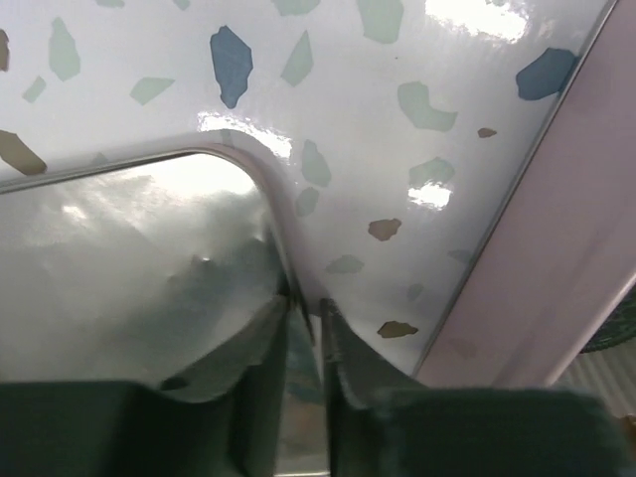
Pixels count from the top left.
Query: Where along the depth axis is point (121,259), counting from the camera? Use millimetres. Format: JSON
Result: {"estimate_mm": 140}
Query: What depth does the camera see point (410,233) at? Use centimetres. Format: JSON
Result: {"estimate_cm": 13.2}
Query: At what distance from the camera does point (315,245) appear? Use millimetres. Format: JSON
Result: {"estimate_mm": 138}
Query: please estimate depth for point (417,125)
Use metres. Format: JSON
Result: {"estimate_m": 0.115}
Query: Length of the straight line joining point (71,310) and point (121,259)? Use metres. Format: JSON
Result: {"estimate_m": 0.038}
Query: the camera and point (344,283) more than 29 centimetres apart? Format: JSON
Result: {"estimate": false}
